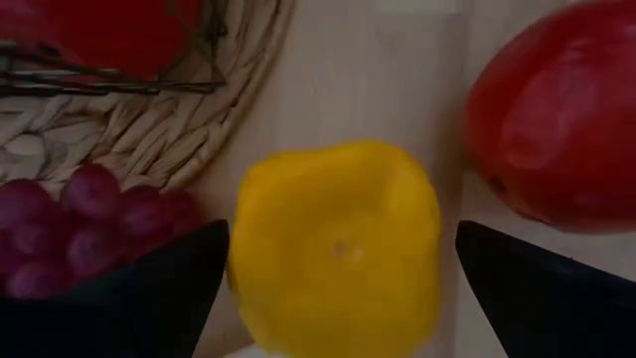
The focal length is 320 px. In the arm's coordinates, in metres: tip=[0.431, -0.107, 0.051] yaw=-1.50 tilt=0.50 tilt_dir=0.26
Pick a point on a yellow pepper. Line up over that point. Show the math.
Yellow pepper: at (338, 244)
Where the gripper would land: (349, 237)
Gap right in the image ≈ -0.003 m
Gap up in the image ≈ -0.002 m
Image right, in the arm's axes = (cos(yaw), sin(yaw)) = (cos(-1.50), sin(-1.50)) = (0.071, -0.997)
Image up, in the arm's axes = (-sin(yaw), cos(yaw)) = (0.997, 0.071)
Move = gap right × image right + gap up × image up = -0.003 × (0.071, -0.997) + (-0.002) × (0.997, 0.071) = (-0.002, 0.003) m
Goal = tip + move = (0.431, -0.107) + (-0.002, 0.003) = (0.429, -0.104) m
Distance to move = √((-0.002)² + 0.003²) = 0.004 m
Lined up to begin with (within 0.02 m)? 0.004 < 0.02, so yes
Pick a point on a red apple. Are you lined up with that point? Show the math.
Red apple: at (556, 119)
Where the gripper would land: (349, 237)
Gap right in the image ≈ 0.064 m
Gap up in the image ≈ 0.036 m
Image right, in the arm's axes = (cos(yaw), sin(yaw)) = (cos(-1.50), sin(-1.50)) = (0.071, -0.997)
Image up, in the arm's axes = (-sin(yaw), cos(yaw)) = (0.997, 0.071)
Move = gap right × image right + gap up × image up = 0.064 × (0.071, -0.997) + 0.036 × (0.997, 0.071) = (0.040, -0.061) m
Goal = tip + move = (0.431, -0.107) + (0.040, -0.061) = (0.471, -0.168) m
Distance to move = √(0.040² + (-0.061)²) = 0.073 m
Lined up (within 0.02 m)? 0.073 ≥ 0.02, so no
